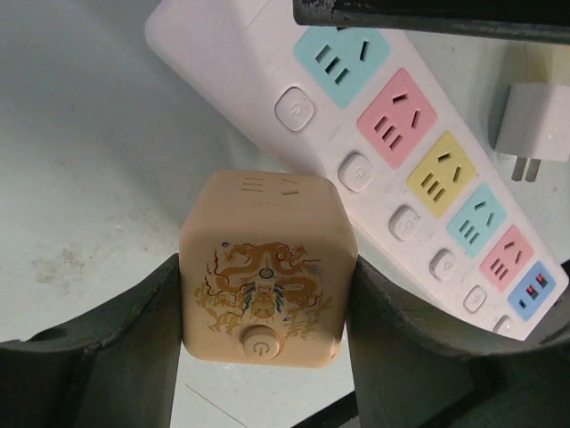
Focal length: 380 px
In camera coordinates, the white charger located at (545,107) has a depth of 21.3 centimeters.
In camera coordinates, the beige cube plug located at (267,238) has a depth of 11.6 centimeters.
The real width of the beige cube plug located at (267,238) is roughly 5.4 centimeters.
